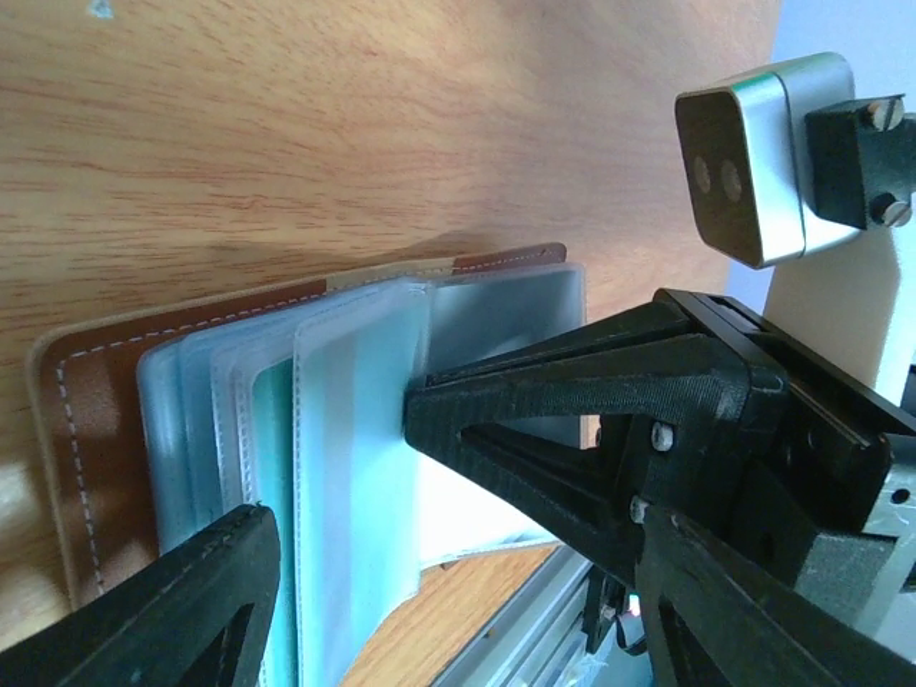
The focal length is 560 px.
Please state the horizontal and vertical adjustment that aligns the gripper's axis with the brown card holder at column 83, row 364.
5.8 cm to the left, 3.1 cm up

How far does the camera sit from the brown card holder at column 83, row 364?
8.5 cm

